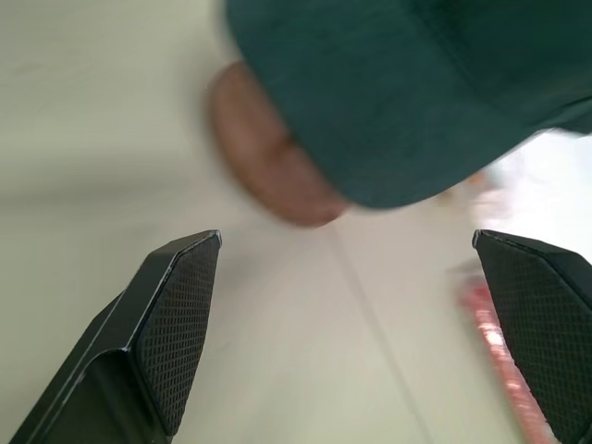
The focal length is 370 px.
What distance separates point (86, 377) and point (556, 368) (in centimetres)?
8.2

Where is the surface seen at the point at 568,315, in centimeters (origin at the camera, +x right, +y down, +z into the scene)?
(5.0, 1.7, 6.4)

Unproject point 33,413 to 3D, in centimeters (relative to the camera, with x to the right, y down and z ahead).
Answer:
(-3.6, 2.7, 5.1)

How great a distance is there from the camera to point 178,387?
71 mm

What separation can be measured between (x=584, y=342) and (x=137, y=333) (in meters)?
0.075

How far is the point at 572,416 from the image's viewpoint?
6.9 centimetres

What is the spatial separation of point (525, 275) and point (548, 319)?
1.1cm

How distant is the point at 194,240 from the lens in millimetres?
87

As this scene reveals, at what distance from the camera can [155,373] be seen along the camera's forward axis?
0.205 feet

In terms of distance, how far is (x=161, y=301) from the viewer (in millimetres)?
65

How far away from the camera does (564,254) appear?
72 mm

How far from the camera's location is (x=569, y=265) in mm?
69

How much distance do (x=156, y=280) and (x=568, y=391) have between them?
80 mm

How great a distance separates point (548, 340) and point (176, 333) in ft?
0.237

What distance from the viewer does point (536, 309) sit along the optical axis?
7.4 cm

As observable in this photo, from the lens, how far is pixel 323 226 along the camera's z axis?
30.5 centimetres

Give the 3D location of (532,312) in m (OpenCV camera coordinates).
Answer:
(0.050, 0.019, 0.075)
